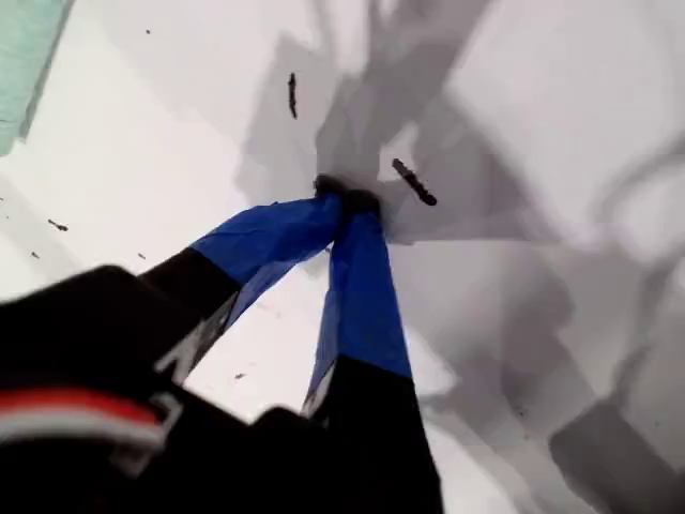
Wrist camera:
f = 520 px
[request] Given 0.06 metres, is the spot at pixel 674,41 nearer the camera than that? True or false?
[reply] false
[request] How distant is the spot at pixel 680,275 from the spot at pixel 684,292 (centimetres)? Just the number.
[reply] 0.5
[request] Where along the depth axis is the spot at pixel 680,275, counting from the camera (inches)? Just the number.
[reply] 4.8
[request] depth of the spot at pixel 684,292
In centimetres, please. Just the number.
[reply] 12.4
